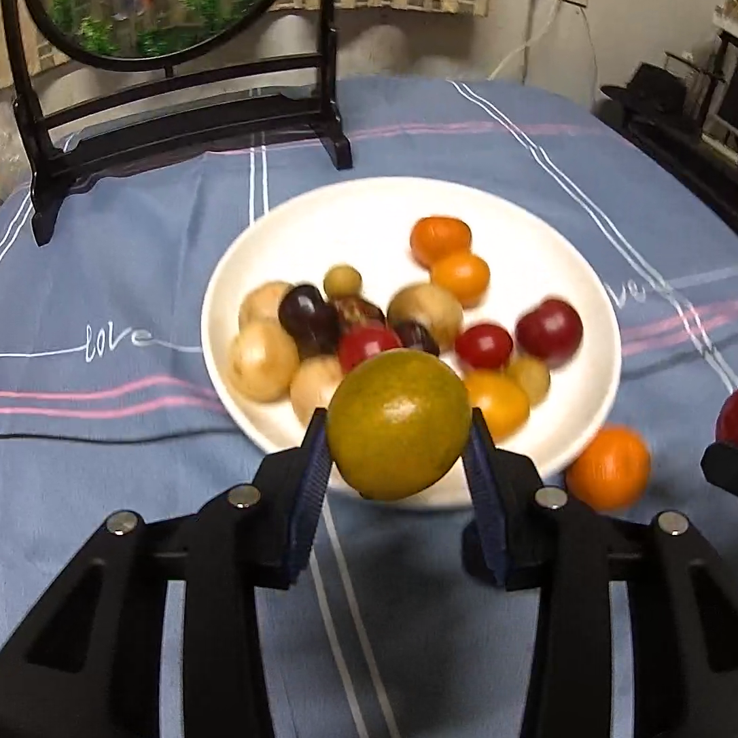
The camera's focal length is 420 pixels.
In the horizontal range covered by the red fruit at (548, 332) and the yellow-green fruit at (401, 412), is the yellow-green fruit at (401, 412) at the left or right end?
left
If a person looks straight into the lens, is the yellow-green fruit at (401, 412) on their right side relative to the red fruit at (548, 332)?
yes
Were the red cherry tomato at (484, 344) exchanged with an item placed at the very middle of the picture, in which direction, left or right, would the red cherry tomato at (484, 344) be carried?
left
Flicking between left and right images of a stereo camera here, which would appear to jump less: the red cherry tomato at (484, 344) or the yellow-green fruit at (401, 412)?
the red cherry tomato
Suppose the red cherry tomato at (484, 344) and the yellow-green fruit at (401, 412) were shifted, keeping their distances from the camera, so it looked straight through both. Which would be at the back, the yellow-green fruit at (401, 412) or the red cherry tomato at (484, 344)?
the red cherry tomato
